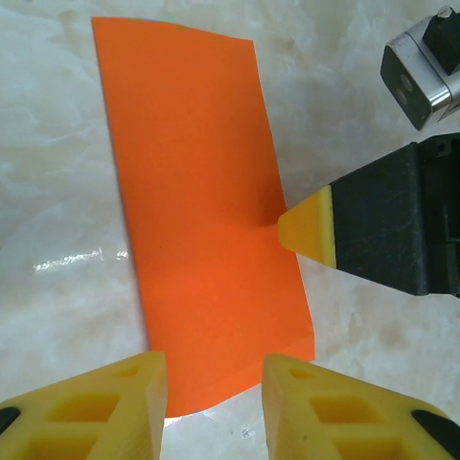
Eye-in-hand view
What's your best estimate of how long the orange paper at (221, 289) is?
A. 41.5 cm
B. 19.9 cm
B
